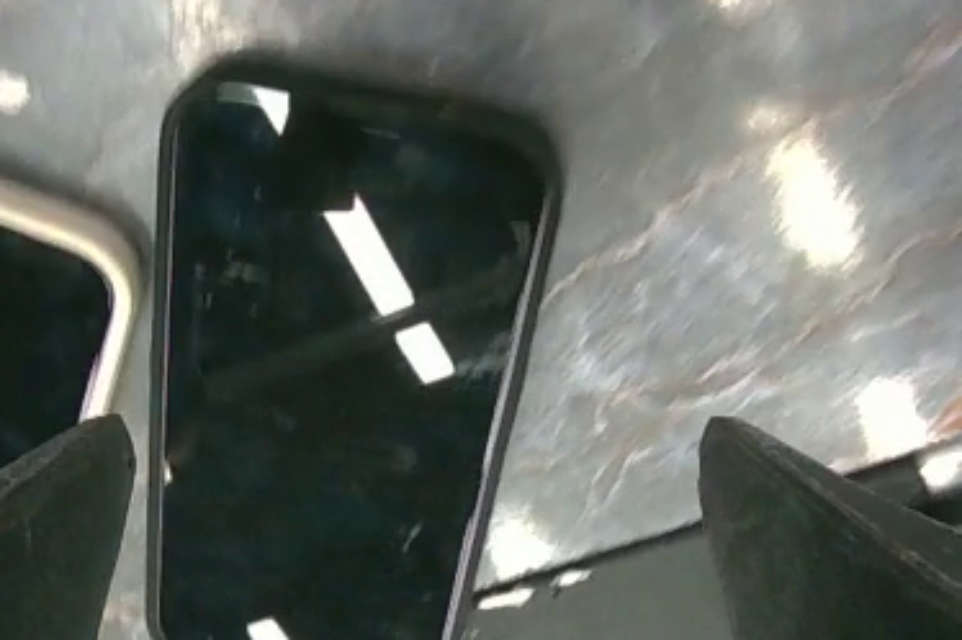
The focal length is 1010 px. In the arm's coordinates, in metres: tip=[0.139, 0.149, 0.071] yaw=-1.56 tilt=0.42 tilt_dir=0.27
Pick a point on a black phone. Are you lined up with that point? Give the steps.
Black phone: at (343, 371)
Spot straight below the gripper: (446, 281)
Error right in the picture: about -0.021 m
Error up in the picture: about -0.021 m
Picture right, in the arm's axes = (cos(yaw), sin(yaw)) = (cos(-1.56), sin(-1.56)) = (0.011, -1.000)
Picture up, in the arm's axes = (-sin(yaw), cos(yaw)) = (1.000, 0.011)
Move = error right * picture right + error up * picture up = -0.021 * (0.011, -1.000) + (-0.021) * (1.000, 0.011) = (-0.021, 0.021) m
New position = tip + move = (0.139, 0.149) + (-0.021, 0.021) = (0.118, 0.170) m
Length of the move = sqrt((-0.021)^2 + 0.021^2) = 0.030 m
Lined up (within 0.02 m)? 0.030 >= 0.02, so no
